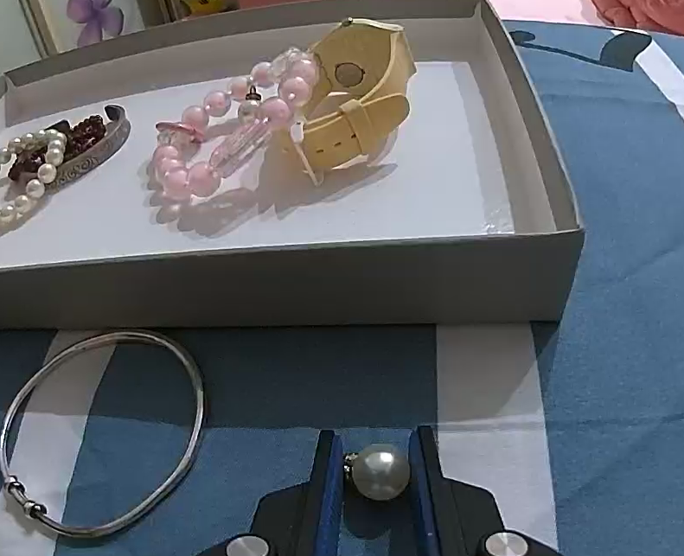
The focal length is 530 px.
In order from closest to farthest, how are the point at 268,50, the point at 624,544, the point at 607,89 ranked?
1. the point at 624,544
2. the point at 607,89
3. the point at 268,50

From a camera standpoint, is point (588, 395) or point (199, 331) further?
point (199, 331)

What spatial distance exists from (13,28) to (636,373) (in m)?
1.633

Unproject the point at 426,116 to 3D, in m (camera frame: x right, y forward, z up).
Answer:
(0.037, 0.230, 0.073)

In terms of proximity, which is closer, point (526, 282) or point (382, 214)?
point (526, 282)

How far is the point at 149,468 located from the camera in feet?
0.434

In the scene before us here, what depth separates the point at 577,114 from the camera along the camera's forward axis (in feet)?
0.739

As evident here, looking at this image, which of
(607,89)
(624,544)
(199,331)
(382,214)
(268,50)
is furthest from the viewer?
(268,50)

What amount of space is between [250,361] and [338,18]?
215 mm

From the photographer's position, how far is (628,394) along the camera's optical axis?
0.127 m

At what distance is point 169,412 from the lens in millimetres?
144

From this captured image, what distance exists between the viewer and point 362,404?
13.8cm

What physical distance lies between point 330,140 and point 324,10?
13.2 cm

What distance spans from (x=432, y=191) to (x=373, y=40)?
83 mm

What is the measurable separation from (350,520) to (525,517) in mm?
41

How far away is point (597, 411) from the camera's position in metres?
0.125

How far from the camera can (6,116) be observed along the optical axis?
31.4cm

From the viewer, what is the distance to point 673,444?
0.114 meters

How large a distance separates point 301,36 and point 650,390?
25.6 centimetres

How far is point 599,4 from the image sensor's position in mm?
1103

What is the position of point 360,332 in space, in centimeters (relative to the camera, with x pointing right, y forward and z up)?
(0.5, 15.4, -1.6)

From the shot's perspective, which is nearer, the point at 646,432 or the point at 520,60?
the point at 646,432

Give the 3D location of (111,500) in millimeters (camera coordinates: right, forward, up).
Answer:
(-64, 126, -59)
